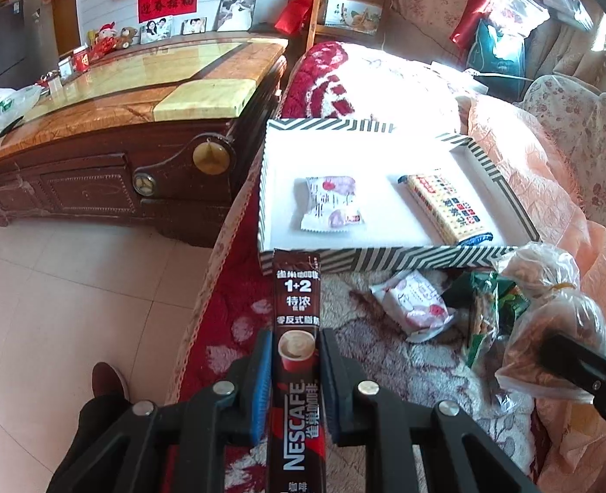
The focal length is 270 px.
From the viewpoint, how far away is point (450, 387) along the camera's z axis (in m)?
0.176

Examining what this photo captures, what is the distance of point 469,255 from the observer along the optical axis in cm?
21.9

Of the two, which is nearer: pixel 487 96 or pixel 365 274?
pixel 365 274

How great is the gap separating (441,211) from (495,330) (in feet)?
0.460

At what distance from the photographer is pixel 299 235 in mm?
251

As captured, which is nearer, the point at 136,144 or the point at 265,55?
the point at 136,144

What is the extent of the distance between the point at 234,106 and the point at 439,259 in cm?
37.9

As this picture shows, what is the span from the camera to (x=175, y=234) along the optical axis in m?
0.683

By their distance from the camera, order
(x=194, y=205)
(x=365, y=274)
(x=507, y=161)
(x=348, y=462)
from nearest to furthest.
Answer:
(x=348, y=462), (x=365, y=274), (x=507, y=161), (x=194, y=205)

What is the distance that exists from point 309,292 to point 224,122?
419 millimetres

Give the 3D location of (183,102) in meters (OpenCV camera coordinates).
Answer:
(-0.208, -0.260, 0.392)

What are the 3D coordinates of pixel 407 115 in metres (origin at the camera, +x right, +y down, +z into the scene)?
(0.165, -0.210, 0.364)

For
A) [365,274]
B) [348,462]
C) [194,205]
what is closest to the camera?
[348,462]

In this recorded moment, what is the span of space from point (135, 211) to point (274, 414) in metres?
0.699

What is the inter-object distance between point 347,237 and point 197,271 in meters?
0.540

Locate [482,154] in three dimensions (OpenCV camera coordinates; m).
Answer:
(0.273, -0.146, 0.325)

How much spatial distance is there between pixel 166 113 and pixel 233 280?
1.173 ft

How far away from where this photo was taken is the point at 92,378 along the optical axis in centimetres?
45.7

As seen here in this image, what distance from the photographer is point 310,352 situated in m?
0.106

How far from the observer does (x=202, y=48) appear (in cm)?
73.5

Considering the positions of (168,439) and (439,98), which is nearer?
(168,439)

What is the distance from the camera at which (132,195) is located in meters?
0.571

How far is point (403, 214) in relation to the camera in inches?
10.92
